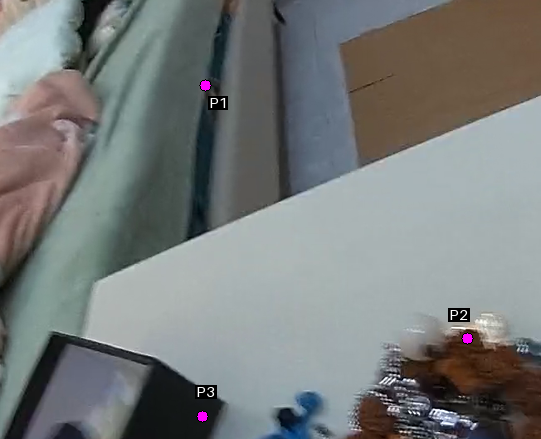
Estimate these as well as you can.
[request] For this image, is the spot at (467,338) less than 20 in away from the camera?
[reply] Yep
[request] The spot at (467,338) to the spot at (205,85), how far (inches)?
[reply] Around 27.3 in
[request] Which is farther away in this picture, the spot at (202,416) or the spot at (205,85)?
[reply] The spot at (205,85)
